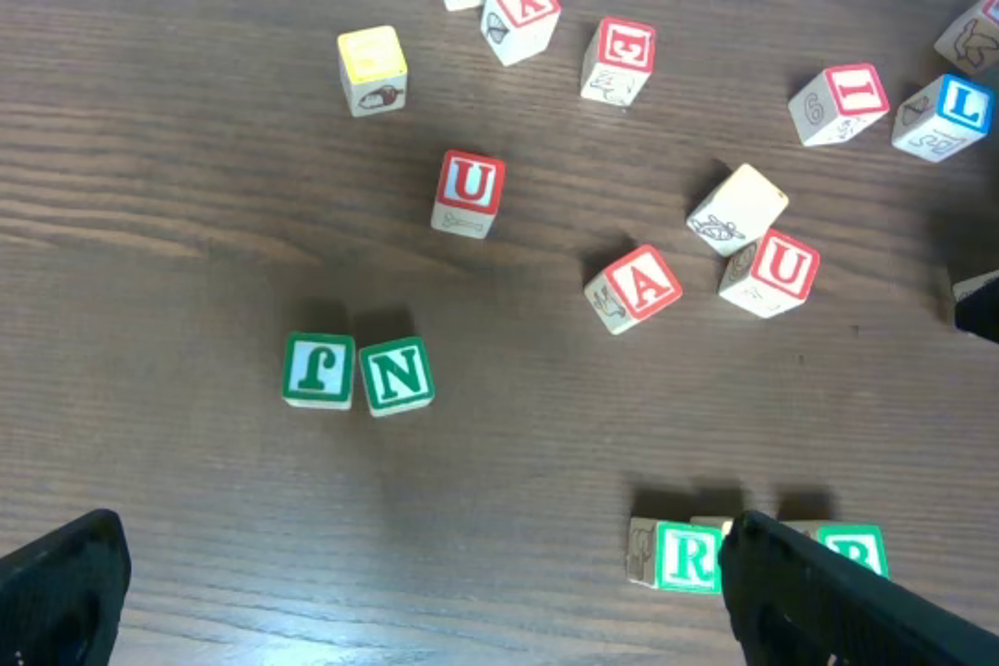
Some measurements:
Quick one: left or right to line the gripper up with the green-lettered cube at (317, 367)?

Left.

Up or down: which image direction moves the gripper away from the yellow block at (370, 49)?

Down.

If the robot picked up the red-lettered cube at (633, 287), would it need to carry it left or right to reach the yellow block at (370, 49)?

Left.

